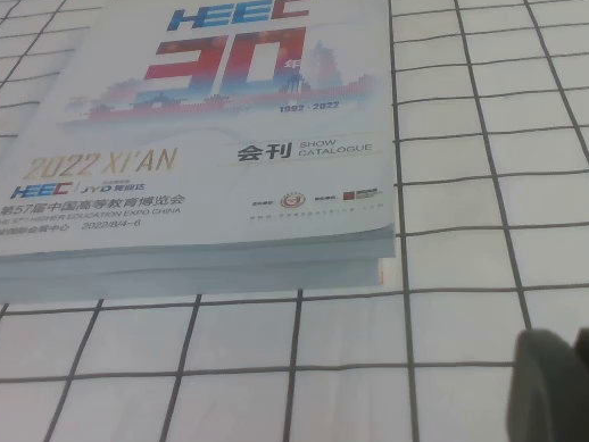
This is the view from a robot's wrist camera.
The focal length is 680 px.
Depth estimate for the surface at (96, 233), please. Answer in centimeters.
I'd say 36.0 centimeters.
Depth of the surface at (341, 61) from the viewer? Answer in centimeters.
45.0 centimeters from the camera.
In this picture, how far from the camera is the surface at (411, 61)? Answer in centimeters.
The surface at (411, 61) sits about 48.2 centimeters away.
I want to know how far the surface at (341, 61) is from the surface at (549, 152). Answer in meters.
I get 0.144 meters.
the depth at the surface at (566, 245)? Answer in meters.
Roughly 0.337 meters.
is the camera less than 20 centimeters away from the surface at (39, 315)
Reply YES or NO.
NO
